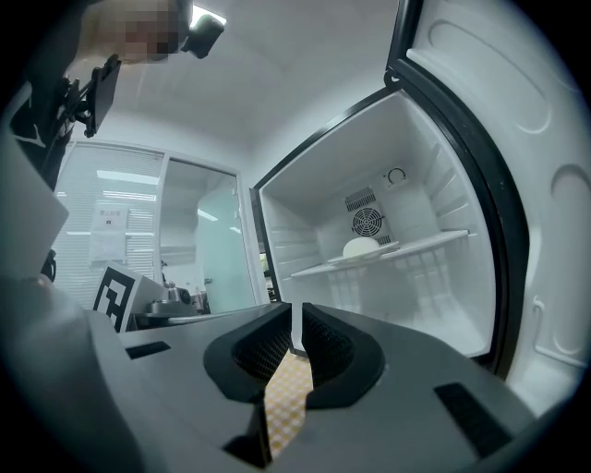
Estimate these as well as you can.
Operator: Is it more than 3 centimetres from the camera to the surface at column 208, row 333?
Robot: yes
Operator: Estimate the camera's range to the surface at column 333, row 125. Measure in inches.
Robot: 8.3 inches
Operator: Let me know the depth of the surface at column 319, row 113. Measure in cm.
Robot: 114.7 centimetres
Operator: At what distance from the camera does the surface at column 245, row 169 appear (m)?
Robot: 1.874 metres
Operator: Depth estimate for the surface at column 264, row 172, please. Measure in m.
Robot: 1.701 metres
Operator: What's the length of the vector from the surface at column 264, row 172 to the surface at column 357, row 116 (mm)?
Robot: 1715 millimetres
